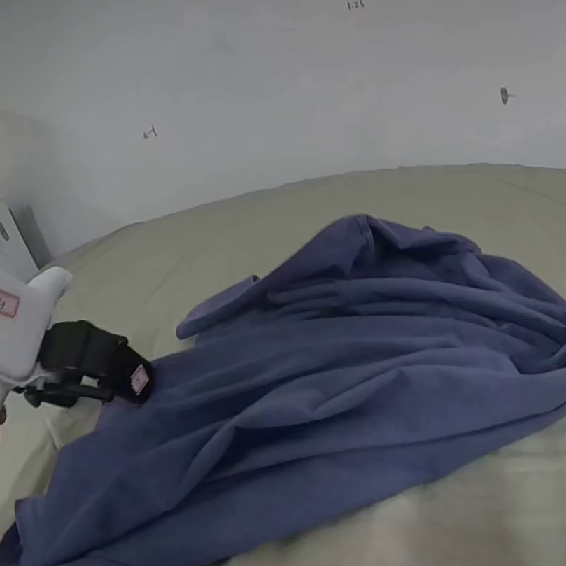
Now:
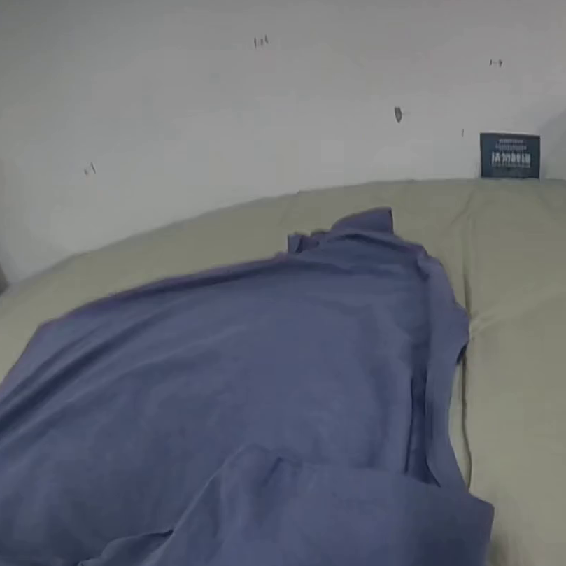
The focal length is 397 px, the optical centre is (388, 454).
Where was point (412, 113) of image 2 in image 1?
[517, 96]
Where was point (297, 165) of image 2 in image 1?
[393, 140]
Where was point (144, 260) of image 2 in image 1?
[237, 229]
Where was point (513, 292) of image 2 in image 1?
out of view
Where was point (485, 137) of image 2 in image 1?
out of view
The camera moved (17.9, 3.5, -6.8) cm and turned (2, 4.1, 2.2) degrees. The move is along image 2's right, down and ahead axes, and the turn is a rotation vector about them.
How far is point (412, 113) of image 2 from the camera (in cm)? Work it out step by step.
In image 1: (517, 96)
Lens distortion: too large to triangulate
Depth by eye ≈ 81.6 cm
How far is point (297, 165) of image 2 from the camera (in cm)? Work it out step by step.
In image 1: (393, 140)
Lens distortion: too large to triangulate
Depth by eye ≈ 91.0 cm
